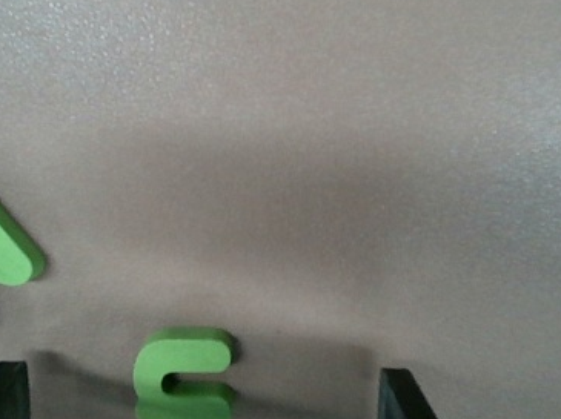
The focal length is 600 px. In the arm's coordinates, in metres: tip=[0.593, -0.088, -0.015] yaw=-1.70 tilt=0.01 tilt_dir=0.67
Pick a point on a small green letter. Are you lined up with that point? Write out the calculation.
Small green letter: pixel (151, 376)
Going straight down, the gripper lands at: (204, 395)
Gap right in the image ~ -0.012 m
Gap up in the image ~ 0.013 m
Image right, in the arm's axes = (cos(yaw), sin(yaw)) = (cos(-1.70), sin(-1.70)) = (-0.129, -0.992)
Image up, in the arm's axes = (-sin(yaw), cos(yaw)) = (0.992, -0.129)
Move = gap right * image right + gap up * image up = -0.012 * (-0.129, -0.992) + 0.013 * (0.992, -0.129) = (0.014, 0.010) m
Target = tip + move = (0.593, -0.088) + (0.014, 0.010) = (0.607, -0.078) m
Length of the move = sqrt(0.014**2 + 0.010**2) = 0.017 m
Lined up (within 0.02 m)? 0.017 < 0.02, so yes
